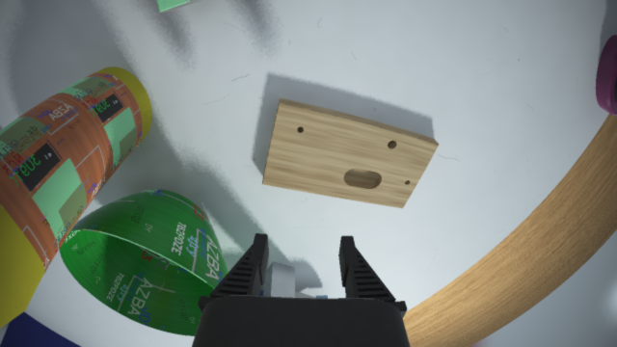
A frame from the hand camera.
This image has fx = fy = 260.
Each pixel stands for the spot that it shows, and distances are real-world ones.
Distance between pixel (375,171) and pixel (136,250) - 23.8 centimeters
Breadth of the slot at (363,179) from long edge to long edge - 1.6 centimeters
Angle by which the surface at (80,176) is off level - 90°
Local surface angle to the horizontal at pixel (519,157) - 0°
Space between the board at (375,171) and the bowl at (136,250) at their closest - 5.5 centimeters
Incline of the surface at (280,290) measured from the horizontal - 90°
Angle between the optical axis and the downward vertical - 35°
